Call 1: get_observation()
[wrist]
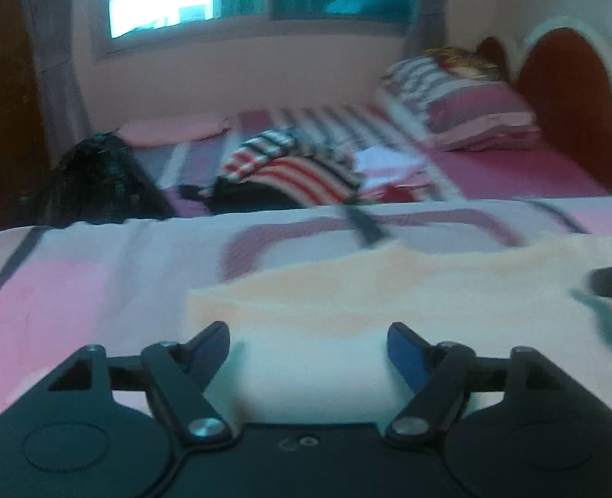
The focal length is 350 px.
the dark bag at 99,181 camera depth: 0.569 m
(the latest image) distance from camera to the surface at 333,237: 0.273 m
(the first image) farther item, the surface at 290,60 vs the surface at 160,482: The surface at 290,60
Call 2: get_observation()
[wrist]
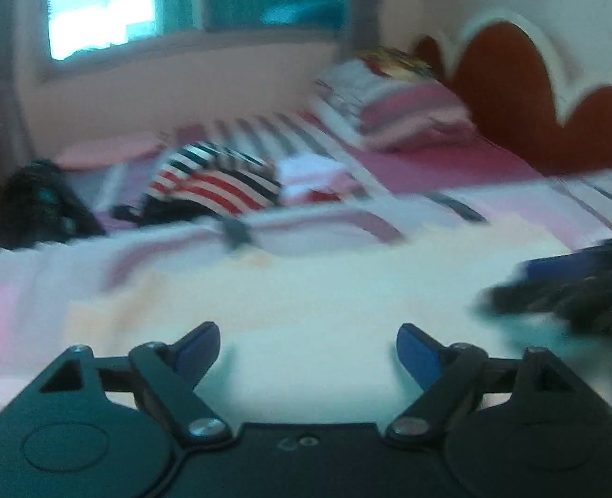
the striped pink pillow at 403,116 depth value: 1.182 m
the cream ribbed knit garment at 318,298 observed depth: 0.233 m
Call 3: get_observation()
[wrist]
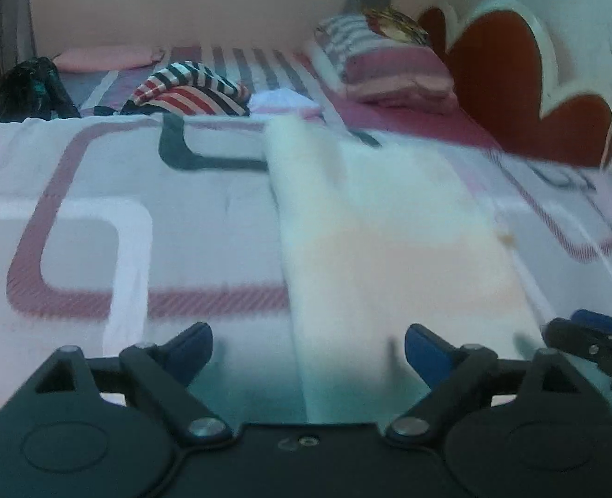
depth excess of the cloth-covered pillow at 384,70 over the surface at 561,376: 1.100 m
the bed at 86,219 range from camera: 0.221 m
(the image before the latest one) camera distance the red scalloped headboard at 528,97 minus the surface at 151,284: 0.834 m
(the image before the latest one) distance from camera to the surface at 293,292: 0.237 m
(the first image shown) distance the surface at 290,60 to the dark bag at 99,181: 1.270 m
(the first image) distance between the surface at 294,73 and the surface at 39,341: 1.658 m
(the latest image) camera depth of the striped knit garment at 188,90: 0.710 m
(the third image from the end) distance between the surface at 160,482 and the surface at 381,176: 0.902 m
